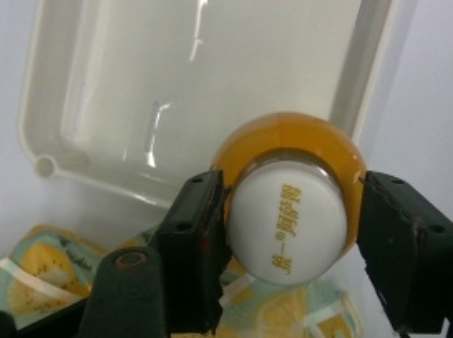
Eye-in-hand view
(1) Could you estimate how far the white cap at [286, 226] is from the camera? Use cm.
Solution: 9.3 centimetres
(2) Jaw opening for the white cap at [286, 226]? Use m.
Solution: 0.031 metres
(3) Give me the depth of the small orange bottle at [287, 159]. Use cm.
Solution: 9.3 centimetres
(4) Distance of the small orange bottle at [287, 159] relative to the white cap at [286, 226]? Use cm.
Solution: 1.7 centimetres
